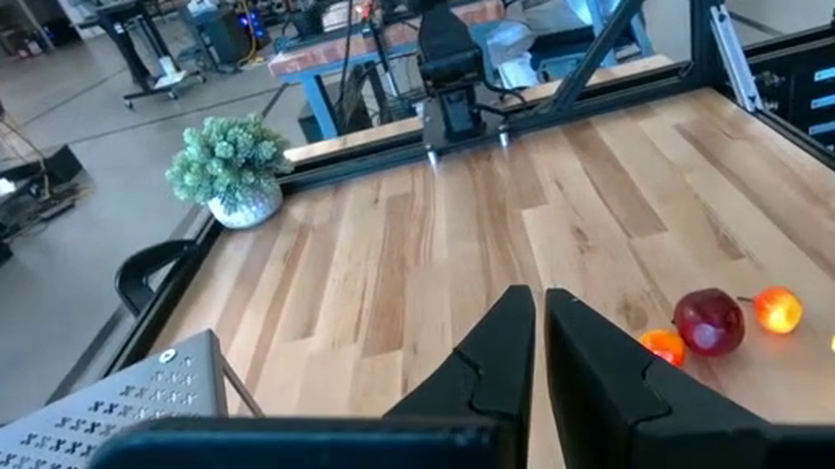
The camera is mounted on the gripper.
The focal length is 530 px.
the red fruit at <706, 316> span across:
0.043 metres
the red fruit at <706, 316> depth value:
0.358 metres
